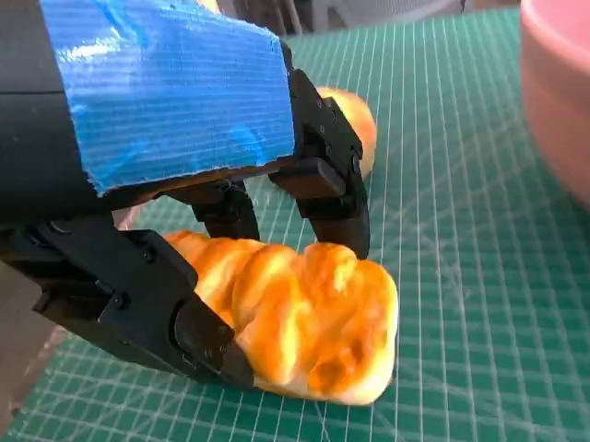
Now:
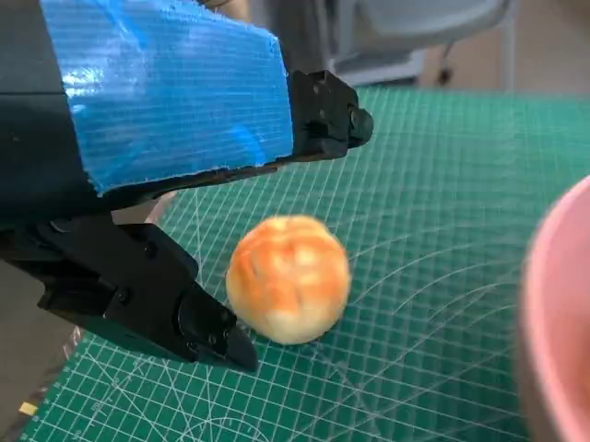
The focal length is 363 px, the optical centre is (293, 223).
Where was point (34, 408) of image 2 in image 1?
hidden
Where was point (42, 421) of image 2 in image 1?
hidden
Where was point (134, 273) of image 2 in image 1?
on the gripper
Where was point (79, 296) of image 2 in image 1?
on the gripper
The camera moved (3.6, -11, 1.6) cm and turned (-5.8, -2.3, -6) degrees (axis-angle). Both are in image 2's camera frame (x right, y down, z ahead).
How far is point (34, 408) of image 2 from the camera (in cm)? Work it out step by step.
In image 1: hidden, so can't triangulate
Depth by eye: about 21.7 cm
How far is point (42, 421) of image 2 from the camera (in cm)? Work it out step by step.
In image 1: hidden, so can't triangulate
Depth by eye: about 21.1 cm
